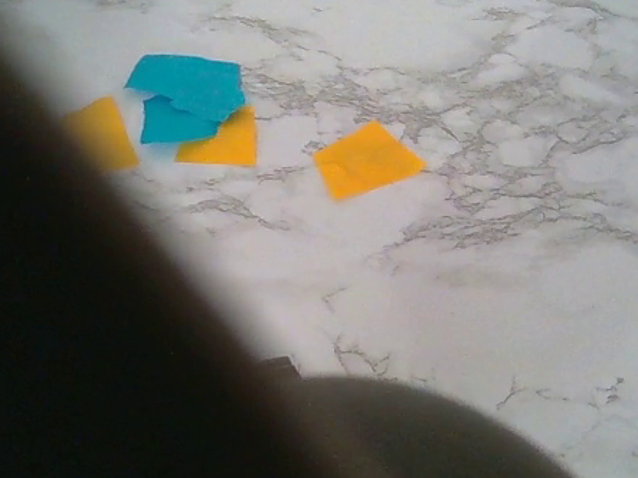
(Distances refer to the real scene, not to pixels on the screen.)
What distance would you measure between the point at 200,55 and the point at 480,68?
202 mm

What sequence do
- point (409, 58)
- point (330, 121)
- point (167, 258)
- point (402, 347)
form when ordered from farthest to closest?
point (409, 58), point (330, 121), point (167, 258), point (402, 347)

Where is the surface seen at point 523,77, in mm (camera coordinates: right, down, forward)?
(141, -111, 390)

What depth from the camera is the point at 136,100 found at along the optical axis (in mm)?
401

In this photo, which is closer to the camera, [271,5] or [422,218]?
[422,218]

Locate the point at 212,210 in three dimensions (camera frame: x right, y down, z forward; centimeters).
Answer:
(-6.6, -1.7, 35.1)

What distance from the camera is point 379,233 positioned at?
335 millimetres

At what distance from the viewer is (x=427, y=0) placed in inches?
17.10

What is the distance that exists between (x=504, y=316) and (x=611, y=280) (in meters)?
0.065

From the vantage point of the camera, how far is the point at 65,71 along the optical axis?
16.59 inches

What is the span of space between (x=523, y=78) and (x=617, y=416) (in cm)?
22.9

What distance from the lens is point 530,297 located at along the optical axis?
309 millimetres

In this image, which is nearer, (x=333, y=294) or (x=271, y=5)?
(x=333, y=294)

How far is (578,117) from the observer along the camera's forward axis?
37.0cm

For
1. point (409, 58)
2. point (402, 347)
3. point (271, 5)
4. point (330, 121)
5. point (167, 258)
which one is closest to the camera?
point (402, 347)

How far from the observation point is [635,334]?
0.295m

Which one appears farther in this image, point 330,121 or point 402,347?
point 330,121

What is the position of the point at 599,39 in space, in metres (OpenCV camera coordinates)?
(0.201, -0.142, 0.403)

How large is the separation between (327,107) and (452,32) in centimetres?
11.5

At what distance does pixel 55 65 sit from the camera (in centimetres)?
42.5

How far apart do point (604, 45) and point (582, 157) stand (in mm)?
105

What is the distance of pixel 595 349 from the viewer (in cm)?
29.2

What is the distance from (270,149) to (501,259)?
16.1 centimetres
